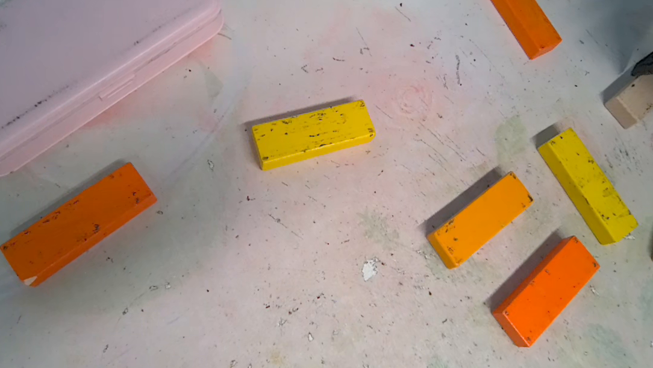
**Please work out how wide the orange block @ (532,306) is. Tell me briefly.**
1.3 inches, roughly.

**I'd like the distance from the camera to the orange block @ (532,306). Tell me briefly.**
That's 11.4 inches.

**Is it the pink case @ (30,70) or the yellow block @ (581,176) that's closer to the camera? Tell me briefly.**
The pink case.

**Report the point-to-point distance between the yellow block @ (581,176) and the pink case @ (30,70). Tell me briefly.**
roughly 16.0 inches

